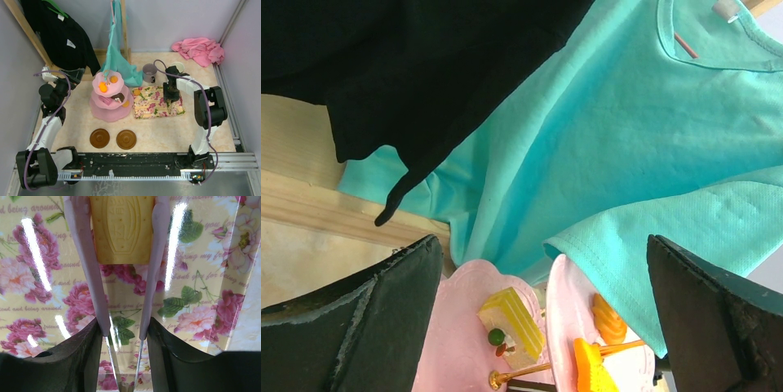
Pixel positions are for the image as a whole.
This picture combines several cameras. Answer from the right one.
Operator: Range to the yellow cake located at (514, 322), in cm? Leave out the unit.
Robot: 31.4
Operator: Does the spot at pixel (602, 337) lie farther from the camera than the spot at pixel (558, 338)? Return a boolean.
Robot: True
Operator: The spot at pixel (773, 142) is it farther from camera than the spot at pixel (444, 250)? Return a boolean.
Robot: False
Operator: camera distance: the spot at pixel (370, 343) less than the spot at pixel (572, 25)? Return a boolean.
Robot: True
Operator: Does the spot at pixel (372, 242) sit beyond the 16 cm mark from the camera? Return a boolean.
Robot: True
